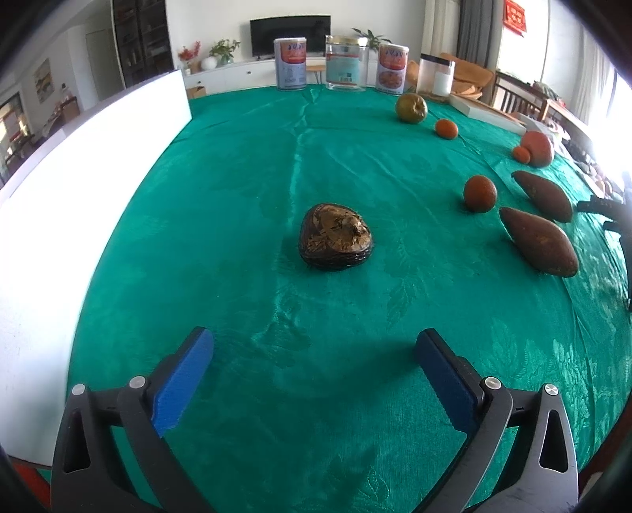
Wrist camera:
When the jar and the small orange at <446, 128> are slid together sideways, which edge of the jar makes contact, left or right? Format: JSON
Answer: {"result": "right"}
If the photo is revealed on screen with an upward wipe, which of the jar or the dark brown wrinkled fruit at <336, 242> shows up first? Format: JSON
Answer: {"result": "the dark brown wrinkled fruit"}
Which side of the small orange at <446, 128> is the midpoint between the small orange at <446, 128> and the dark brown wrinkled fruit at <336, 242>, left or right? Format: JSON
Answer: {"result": "left"}
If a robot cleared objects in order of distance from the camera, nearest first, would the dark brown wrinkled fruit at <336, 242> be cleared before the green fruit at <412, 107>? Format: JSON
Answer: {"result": "yes"}
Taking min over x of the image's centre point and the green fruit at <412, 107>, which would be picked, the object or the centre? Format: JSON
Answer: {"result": "the centre"}
